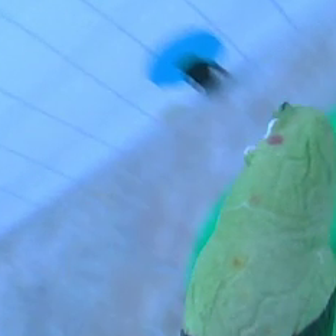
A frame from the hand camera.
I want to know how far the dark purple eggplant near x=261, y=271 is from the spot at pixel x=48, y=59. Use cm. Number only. 53.5
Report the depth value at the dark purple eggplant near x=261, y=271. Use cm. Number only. 7.4
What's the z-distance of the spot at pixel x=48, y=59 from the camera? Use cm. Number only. 57.9
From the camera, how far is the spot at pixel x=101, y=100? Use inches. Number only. 24.8
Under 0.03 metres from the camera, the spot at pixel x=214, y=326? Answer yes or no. No
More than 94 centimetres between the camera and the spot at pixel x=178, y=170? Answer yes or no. No
